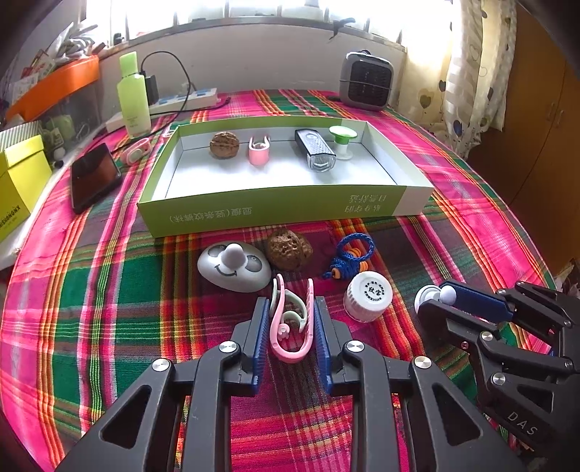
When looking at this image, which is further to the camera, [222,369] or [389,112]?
[389,112]

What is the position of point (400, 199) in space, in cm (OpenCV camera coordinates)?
(9.2, -4.0, 16.8)

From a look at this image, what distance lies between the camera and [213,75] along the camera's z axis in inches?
17.41

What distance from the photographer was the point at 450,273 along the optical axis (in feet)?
0.500

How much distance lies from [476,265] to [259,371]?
0.211 meters

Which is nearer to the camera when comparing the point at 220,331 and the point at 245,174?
the point at 220,331

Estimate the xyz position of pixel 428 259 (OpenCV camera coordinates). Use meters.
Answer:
(0.115, 0.010, 0.160)

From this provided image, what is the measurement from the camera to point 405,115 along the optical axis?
0.603 meters

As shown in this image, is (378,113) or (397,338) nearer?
(397,338)

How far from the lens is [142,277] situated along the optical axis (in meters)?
0.132

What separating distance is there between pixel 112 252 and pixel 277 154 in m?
0.192

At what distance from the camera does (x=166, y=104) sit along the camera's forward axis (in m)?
0.323

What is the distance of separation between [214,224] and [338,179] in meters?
0.130

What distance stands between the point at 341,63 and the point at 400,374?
0.739m

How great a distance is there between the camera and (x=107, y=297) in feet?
0.387

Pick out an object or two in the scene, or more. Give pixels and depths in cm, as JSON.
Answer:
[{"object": "white cap", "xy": [368, 296], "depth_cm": 11.7}, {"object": "green tray", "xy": [276, 212], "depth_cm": 15.6}, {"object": "pink clip", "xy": [290, 323], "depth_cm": 11.7}, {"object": "plaid cloth", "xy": [120, 276], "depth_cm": 13.0}]

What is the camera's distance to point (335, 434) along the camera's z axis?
8.4 cm

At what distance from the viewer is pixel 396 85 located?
56.2 centimetres
